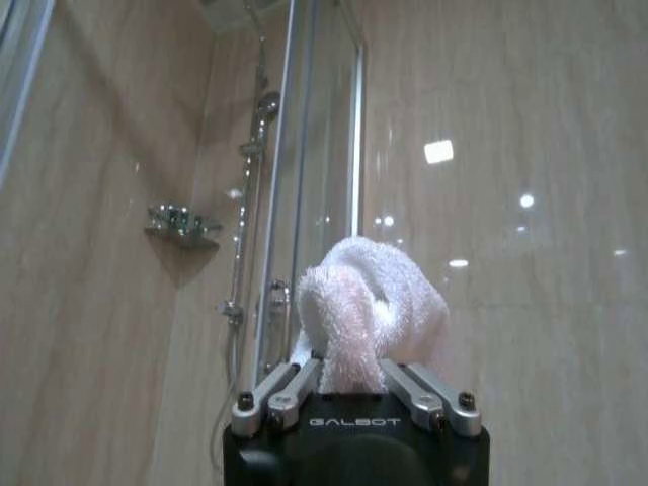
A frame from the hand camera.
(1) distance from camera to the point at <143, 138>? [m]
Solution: 1.40 metres.
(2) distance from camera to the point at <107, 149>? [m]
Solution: 1.26 metres.
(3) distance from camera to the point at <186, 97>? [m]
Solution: 1.62 metres.
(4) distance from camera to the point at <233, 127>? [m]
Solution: 1.61 metres.
